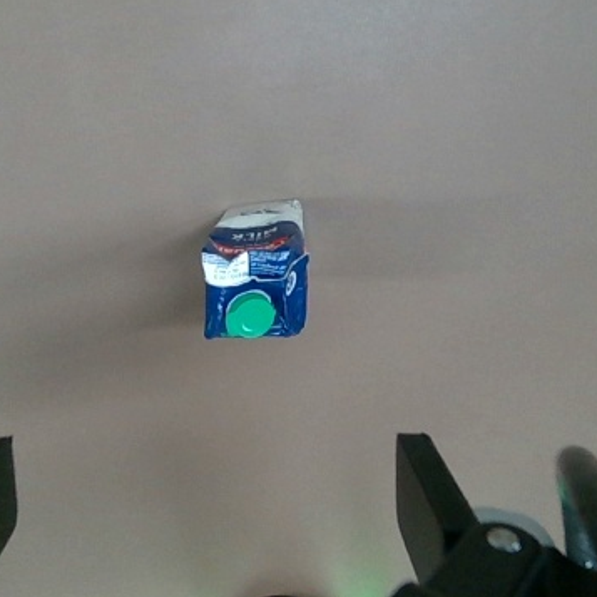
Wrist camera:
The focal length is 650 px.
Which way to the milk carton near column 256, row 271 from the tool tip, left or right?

right

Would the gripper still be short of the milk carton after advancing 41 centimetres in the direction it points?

no

